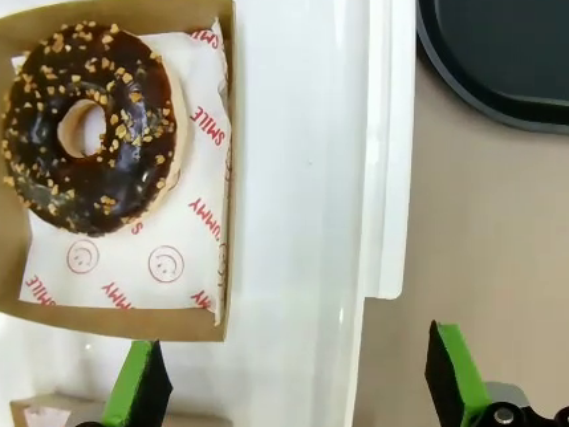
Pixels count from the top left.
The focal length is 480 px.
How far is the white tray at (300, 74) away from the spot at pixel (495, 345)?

17 cm

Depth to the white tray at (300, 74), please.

21 cm

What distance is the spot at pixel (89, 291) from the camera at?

23 cm

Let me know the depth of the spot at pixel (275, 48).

21 cm

